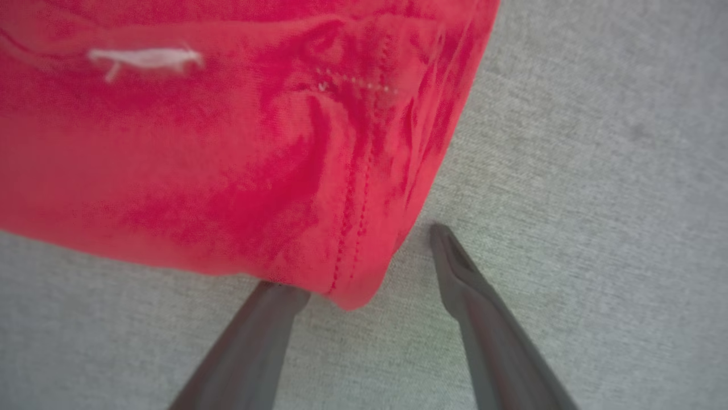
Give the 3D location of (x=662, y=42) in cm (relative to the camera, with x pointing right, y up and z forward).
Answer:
(10.3, 5.6, 9.3)

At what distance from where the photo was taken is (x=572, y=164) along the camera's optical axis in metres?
0.095

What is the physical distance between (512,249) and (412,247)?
0.035 metres

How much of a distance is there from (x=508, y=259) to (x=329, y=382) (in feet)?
0.267

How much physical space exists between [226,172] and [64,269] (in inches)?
3.00

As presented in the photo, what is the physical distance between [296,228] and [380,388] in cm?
7.4

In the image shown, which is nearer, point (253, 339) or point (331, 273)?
point (253, 339)

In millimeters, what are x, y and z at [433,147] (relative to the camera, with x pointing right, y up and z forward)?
(22, 18, 89)

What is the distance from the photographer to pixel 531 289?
0.334ft

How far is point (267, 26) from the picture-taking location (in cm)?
7.7

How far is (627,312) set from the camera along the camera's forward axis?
0.347ft

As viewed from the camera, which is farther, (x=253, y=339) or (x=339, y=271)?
(x=339, y=271)

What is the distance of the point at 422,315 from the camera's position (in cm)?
10.3

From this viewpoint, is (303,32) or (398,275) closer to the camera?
(303,32)

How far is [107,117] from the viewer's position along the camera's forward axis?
80mm

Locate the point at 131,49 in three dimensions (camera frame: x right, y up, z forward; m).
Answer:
(-0.066, 0.043, 0.077)

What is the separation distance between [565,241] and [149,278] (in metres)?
0.148

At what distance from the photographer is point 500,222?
0.319 ft

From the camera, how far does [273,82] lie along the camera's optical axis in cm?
8.1

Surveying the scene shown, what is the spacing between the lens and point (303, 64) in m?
0.080

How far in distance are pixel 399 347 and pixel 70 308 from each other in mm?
125
